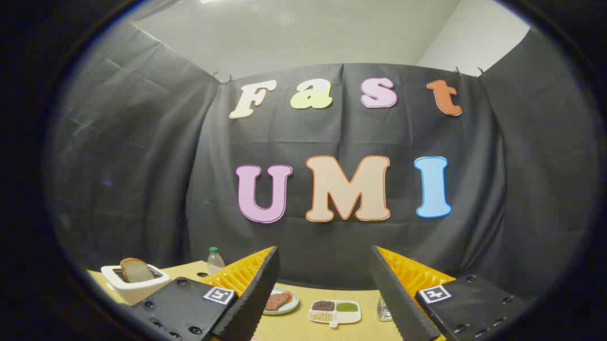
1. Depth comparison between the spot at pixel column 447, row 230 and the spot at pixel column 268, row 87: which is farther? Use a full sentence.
In this photo, of the spot at pixel column 447, row 230 and the spot at pixel column 268, row 87, the more distant one is the spot at pixel column 268, row 87.
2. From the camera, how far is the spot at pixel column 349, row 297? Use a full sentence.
In camera coordinates, the spot at pixel column 349, row 297 has a depth of 515 millimetres.
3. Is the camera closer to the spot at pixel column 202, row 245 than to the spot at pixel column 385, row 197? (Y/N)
N.
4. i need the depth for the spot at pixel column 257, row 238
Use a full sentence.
From the lens, the spot at pixel column 257, row 238 is about 810 millimetres away.
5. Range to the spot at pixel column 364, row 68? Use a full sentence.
Measured from the camera, the spot at pixel column 364, row 68 is 923 millimetres away.
